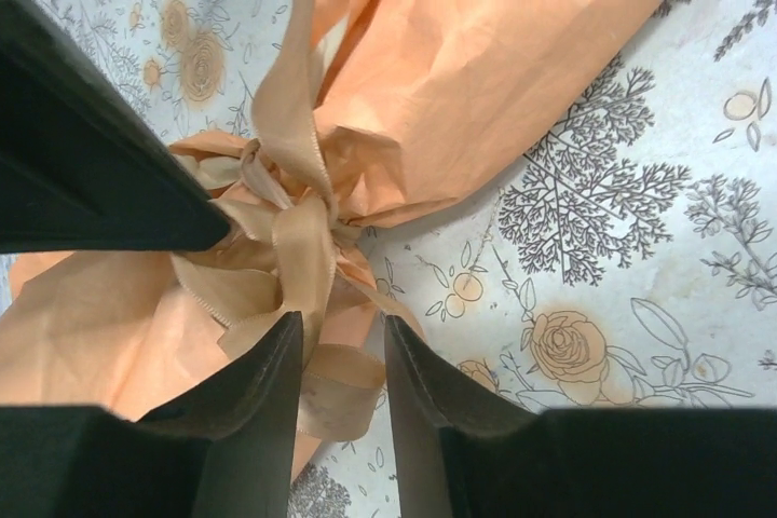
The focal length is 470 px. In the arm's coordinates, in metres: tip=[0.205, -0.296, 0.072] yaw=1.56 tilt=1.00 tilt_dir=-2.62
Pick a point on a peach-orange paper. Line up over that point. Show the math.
Peach-orange paper: pixel (453, 78)
Where the gripper would land: (437, 301)
Offset right in the picture ≈ 0.035 m
Offset up in the picture ≈ 0.071 m
Picture right, in the arm's axes = (cos(yaw), sin(yaw)) = (cos(1.56), sin(1.56)) = (0.011, 1.000)
Picture up, in the arm's axes = (-sin(yaw), cos(yaw)) = (-1.000, 0.011)
Move = offset right × picture right + offset up × picture up = 0.035 × (0.011, 1.000) + 0.071 × (-1.000, 0.011) = (-0.071, 0.036) m
Goal = tip + move = (0.205, -0.296) + (-0.071, 0.036) = (0.134, -0.260) m
Distance to move = √((-0.071)² + 0.036²) = 0.080 m
Lined up to begin with (within 0.02 m)? 0.080 ≥ 0.02, so no
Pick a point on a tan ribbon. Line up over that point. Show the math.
Tan ribbon: pixel (263, 275)
Where the gripper would land: (437, 301)
Offset right in the picture ≈ -0.030 m
Offset up in the picture ≈ 0.014 m
Picture right, in the arm's axes = (cos(yaw), sin(yaw)) = (cos(1.56), sin(1.56)) = (0.011, 1.000)
Picture up, in the arm's axes = (-sin(yaw), cos(yaw)) = (-1.000, 0.011)
Move = offset right × picture right + offset up × picture up = -0.030 × (0.011, 1.000) + 0.014 × (-1.000, 0.011) = (-0.014, -0.030) m
Goal = tip + move = (0.205, -0.296) + (-0.014, -0.030) = (0.191, -0.326) m
Distance to move = √((-0.014)² + (-0.030)²) = 0.033 m
Lined up to begin with (within 0.02 m)? 0.033 ≥ 0.02, so no
